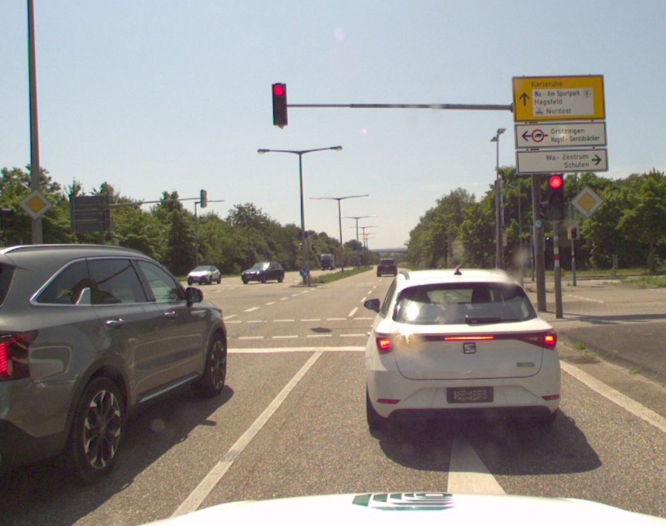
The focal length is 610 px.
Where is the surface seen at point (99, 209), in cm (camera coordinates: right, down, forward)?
(-1520, -352, 4248)

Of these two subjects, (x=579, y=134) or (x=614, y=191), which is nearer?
(x=579, y=134)

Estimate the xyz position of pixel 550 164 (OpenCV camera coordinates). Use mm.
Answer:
(6060, -2676, 16414)

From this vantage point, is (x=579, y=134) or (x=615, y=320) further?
(x=579, y=134)

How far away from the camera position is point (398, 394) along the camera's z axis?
4777 mm

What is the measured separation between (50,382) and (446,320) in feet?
9.27

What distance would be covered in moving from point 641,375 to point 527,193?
2164 inches

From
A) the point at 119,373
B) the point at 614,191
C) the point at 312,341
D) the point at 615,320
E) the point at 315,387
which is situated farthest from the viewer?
the point at 614,191

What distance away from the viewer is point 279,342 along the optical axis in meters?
12.1

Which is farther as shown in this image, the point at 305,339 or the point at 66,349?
the point at 305,339

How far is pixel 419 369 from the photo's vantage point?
4.79m

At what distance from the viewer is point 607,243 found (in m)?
53.4

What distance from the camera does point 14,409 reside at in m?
3.75

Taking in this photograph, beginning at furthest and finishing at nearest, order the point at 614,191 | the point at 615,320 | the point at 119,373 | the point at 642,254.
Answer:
the point at 614,191 > the point at 642,254 > the point at 615,320 > the point at 119,373

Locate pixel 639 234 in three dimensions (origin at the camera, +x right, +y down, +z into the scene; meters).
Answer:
(23.30, -2.08, 44.26)

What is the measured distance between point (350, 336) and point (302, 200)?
2922cm

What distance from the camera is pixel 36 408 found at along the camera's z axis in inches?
154

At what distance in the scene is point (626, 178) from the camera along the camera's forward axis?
6218 centimetres

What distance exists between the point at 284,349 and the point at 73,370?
269 inches

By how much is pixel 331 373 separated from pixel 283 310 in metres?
12.3

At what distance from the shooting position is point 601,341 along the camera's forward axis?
9662mm

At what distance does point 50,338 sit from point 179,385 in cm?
210

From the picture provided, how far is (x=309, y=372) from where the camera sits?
866 cm
